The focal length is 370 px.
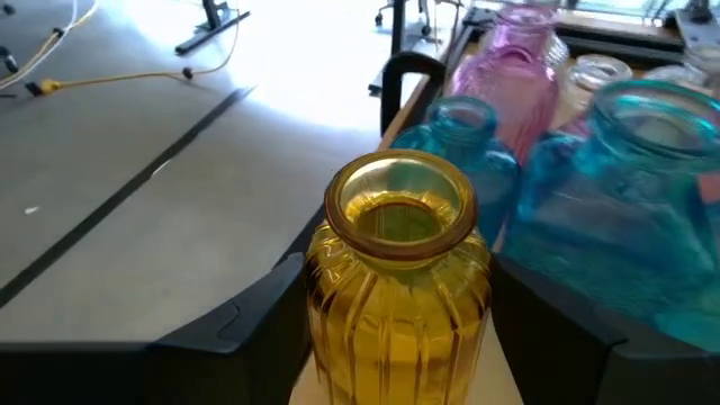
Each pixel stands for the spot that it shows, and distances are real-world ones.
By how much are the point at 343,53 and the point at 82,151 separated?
151.4 cm

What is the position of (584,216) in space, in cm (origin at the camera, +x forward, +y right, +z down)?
(13.5, 8.2, 0.4)

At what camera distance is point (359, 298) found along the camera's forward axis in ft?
0.282

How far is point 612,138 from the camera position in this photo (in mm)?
120

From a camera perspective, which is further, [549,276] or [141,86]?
[141,86]

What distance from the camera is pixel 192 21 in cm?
263.8

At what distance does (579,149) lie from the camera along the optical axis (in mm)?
139

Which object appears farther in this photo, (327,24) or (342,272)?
(327,24)

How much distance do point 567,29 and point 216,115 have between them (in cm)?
172.5

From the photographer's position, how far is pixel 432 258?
3.10 inches

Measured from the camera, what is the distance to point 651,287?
13.8 centimetres

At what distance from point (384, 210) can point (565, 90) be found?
0.683ft

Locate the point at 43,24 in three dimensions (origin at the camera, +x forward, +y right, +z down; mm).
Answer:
(2592, -2295, -1310)

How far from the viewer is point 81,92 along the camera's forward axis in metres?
2.022

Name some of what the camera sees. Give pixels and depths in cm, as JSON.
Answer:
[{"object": "yellow vase", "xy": [393, 259], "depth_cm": 7.8}]

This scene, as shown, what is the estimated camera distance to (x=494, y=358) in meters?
0.193

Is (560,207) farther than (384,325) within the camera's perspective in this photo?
Yes

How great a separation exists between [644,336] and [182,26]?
3158mm
